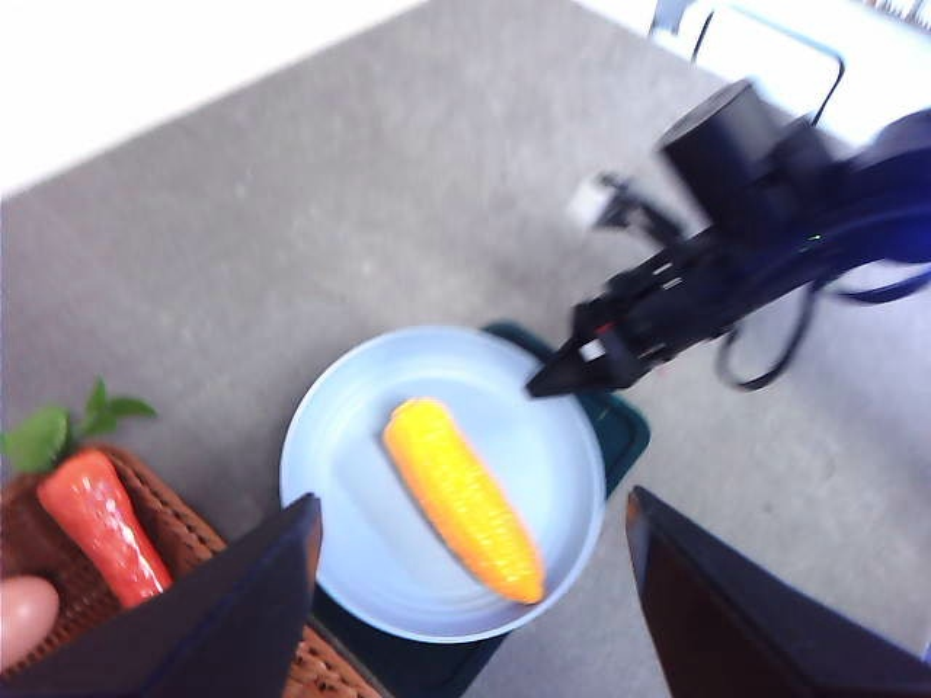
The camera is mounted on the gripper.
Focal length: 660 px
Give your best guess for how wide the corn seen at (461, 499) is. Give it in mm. Looks like 50 millimeters.
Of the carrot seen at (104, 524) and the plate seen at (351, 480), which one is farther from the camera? The plate lies farther out.
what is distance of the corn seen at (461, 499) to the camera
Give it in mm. Around 418 millimeters.
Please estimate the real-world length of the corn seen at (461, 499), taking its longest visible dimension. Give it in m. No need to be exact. That's around 0.15 meters.
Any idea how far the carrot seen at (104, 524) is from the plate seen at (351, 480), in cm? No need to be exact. Just about 15 centimeters.
